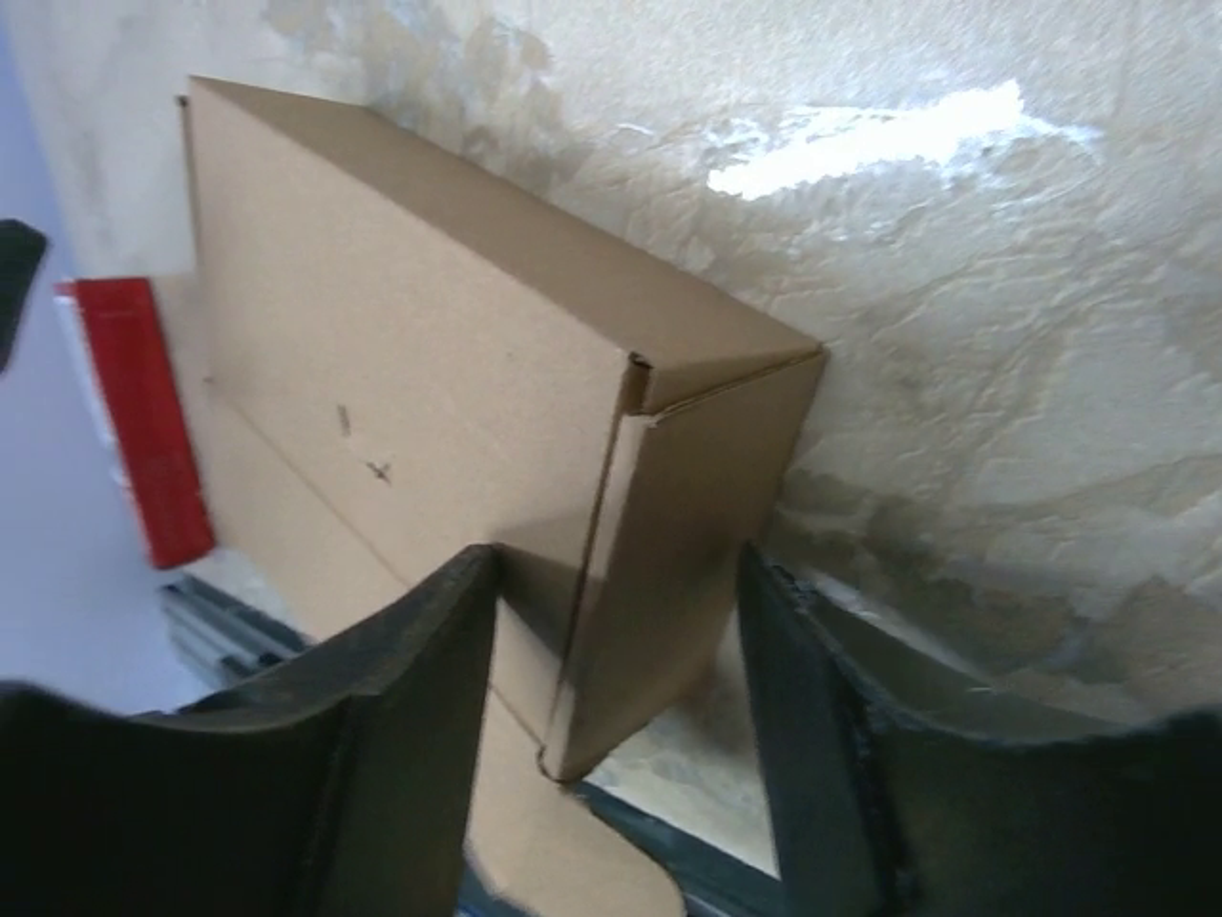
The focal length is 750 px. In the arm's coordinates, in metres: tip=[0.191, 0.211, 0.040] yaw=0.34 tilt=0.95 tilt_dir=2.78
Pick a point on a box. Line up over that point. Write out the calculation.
Box: at (464, 367)
Where the gripper would land: (619, 560)
Error right in the image ≈ -0.017 m
Error up in the image ≈ 0.040 m
Image right, in the arm's axes = (cos(yaw), sin(yaw)) = (cos(0.34), sin(0.34)) = (0.943, 0.333)
Image up, in the arm's axes = (-sin(yaw), cos(yaw)) = (-0.333, 0.943)
Move = error right × image right + error up × image up = -0.017 × (0.943, 0.333) + 0.040 × (-0.333, 0.943) = (-0.029, 0.032) m
Target = tip + move = (0.191, 0.211) + (-0.029, 0.032) = (0.162, 0.243) m
Distance to move = √((-0.029)² + 0.032²) = 0.043 m
Already lined up (within 0.02 m)? 0.043 ≥ 0.02, so no
